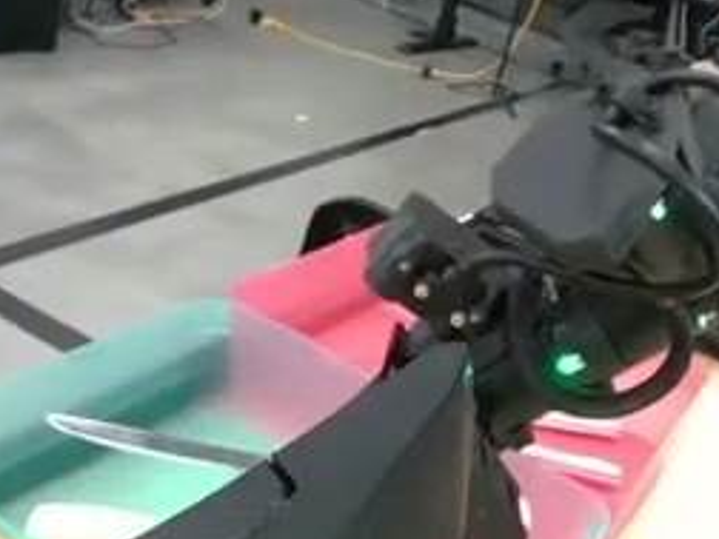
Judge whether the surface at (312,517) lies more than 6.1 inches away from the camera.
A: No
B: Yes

A

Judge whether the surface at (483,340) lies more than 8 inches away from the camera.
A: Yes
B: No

A

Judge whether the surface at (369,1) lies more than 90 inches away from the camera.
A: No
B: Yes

B

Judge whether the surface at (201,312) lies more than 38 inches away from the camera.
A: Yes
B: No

B

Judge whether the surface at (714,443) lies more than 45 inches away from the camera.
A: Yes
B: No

B

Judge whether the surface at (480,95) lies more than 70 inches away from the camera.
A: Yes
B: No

A

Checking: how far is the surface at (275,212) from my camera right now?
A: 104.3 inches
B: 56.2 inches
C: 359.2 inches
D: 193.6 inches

A

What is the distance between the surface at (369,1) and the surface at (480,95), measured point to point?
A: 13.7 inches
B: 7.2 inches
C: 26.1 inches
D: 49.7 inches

D

